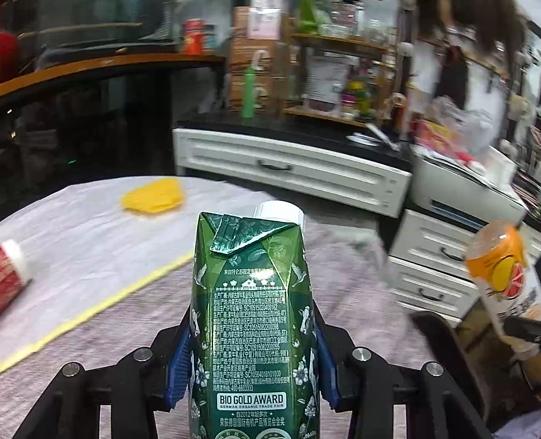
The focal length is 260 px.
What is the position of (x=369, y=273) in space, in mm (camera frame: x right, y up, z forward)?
(121, -63, 289)

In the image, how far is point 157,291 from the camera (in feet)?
0.79

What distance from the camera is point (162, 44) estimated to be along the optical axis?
0.74 m

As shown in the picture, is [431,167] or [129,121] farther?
[129,121]

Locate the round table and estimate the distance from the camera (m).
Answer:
[107, 295], 0.223 m

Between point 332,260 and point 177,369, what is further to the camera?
point 332,260

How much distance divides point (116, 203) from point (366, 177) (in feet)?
2.06

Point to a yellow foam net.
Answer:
(152,199)

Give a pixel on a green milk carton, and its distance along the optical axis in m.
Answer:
(250, 336), 0.077 m

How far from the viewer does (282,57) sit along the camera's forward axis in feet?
2.83

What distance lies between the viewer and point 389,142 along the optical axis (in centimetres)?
69.3

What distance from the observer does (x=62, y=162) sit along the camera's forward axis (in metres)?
1.24

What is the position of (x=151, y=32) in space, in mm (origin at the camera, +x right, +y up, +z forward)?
(-534, 908, 873)

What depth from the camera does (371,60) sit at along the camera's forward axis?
0.77 metres

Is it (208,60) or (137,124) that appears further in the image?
(137,124)

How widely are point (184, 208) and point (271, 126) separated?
52.0 cm

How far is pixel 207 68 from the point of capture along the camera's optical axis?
107.9 centimetres

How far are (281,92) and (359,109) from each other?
1.017ft

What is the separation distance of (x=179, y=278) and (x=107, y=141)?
58.51 inches

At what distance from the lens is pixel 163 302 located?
0.23m
